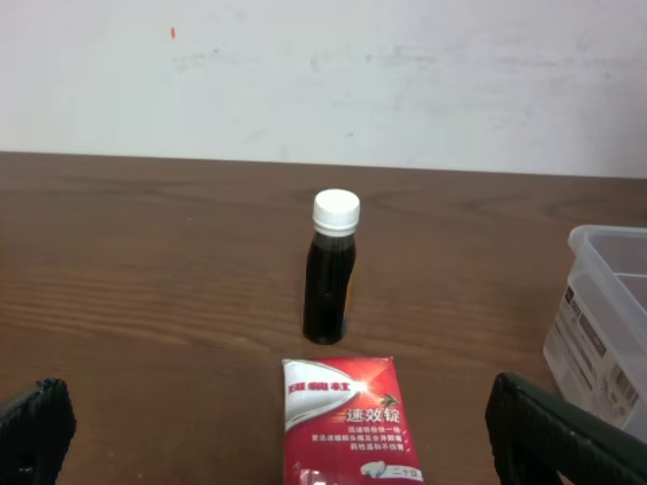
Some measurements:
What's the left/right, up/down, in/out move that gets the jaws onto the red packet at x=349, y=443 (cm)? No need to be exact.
Move the gripper 4 cm to the right, 12 cm down and 8 cm forward.
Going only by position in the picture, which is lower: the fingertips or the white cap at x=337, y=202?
The fingertips are lower in the picture.
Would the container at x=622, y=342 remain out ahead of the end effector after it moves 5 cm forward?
Yes.
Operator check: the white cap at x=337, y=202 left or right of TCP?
Looks like right.
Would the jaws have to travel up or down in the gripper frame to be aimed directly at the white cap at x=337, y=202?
For pointing at the white cap at x=337, y=202, the required vertical shift in the tool frame is down.
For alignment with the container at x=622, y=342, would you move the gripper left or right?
right
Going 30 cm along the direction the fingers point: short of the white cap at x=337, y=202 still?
No.
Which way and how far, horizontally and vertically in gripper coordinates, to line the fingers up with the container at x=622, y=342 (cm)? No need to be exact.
The alignment correction needed for the container at x=622, y=342 in the gripper's frame is 19 cm to the right and 8 cm down.
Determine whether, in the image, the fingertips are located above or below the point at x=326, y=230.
In the image, the fingertips are below the point at x=326, y=230.
